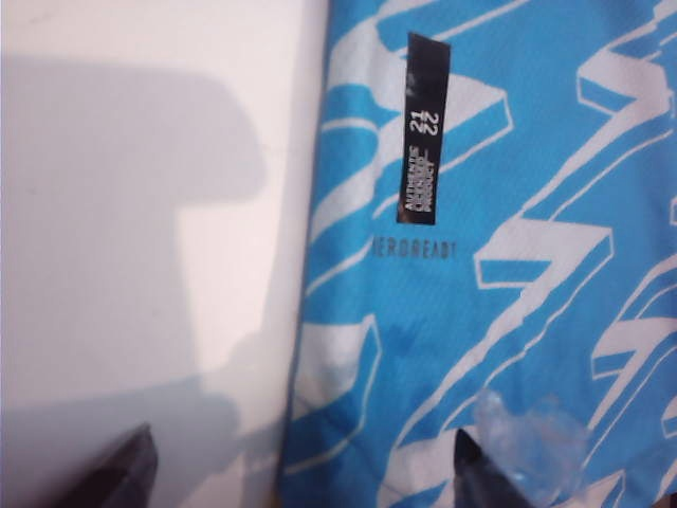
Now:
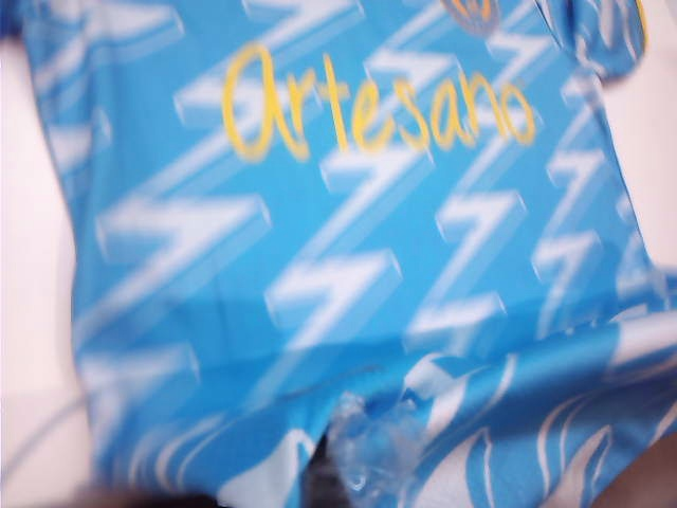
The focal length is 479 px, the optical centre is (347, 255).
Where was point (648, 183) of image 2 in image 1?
out of view
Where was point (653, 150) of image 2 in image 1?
out of view
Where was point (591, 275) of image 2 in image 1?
out of view
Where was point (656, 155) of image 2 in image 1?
out of view
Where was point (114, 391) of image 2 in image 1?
out of view
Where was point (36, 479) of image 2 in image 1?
out of view
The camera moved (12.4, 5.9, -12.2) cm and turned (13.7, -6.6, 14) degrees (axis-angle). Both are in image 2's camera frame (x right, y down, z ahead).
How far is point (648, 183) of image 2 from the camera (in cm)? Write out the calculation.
Same point in image 1: out of view, so can't triangulate
Estimated depth ≈ 49.9 cm
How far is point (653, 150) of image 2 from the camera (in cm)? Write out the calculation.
Same point in image 1: out of view, so can't triangulate
Estimated depth ≈ 52.2 cm
